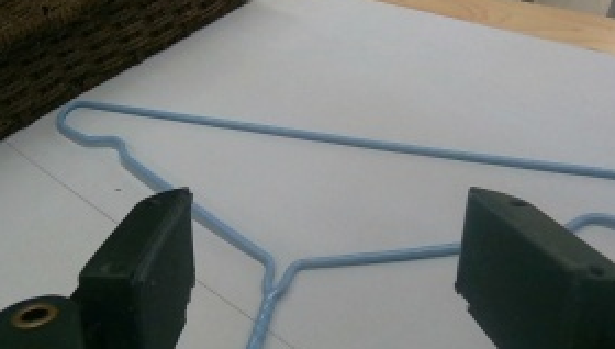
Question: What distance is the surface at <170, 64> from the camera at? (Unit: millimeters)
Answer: The depth is 374 mm.

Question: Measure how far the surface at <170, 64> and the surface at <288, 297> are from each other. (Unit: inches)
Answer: Straight line: 9.3 in.

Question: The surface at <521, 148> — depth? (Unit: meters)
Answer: 0.277 m from the camera.

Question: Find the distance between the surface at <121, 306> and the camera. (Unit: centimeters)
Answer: Somewhere near 6.7 cm.

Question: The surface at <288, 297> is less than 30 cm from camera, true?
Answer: Yes

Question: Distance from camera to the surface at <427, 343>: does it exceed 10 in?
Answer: No

